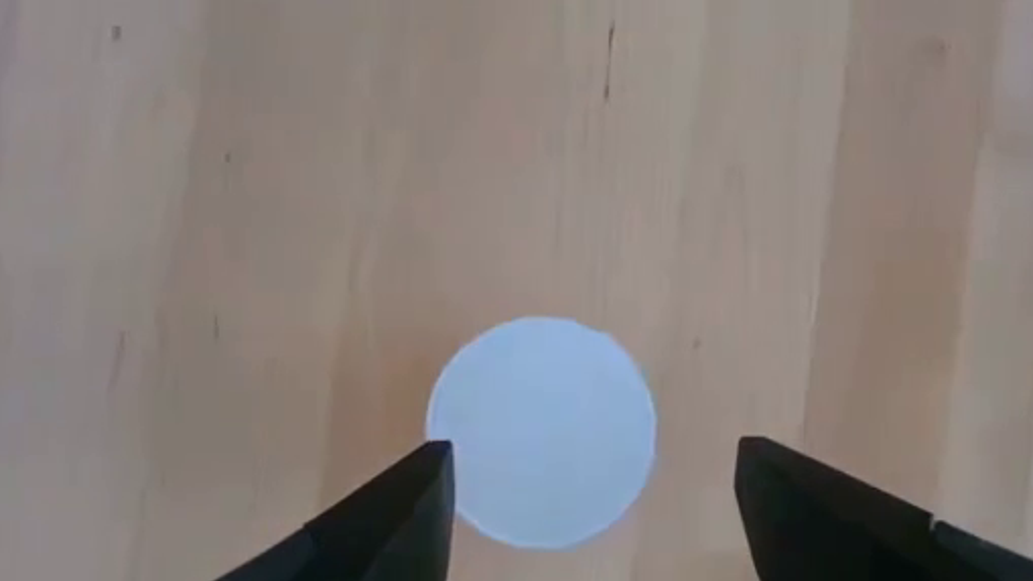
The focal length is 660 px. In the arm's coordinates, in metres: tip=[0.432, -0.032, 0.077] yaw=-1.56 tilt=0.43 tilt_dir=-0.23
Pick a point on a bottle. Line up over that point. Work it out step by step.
Bottle: at (542, 431)
Where the gripper would land: (592, 467)
Offset right in the picture ≈ -0.009 m
Offset up in the picture ≈ 0.007 m
Picture right, in the arm's axes = (cos(yaw), sin(yaw)) = (cos(-1.56), sin(-1.56)) = (0.011, -1.000)
Picture up, in the arm's axes = (-sin(yaw), cos(yaw)) = (1.000, 0.011)
Move = offset right × picture right + offset up × picture up = -0.009 × (0.011, -1.000) + 0.007 × (1.000, 0.011) = (0.007, 0.009) m
New position = tip + move = (0.432, -0.032) + (0.007, 0.009) = (0.439, -0.023) m
Length of the move = √(0.007² + 0.009²) = 0.011 m
Lined up before the move (within 0.02 m)? 0.011 < 0.02, so yes
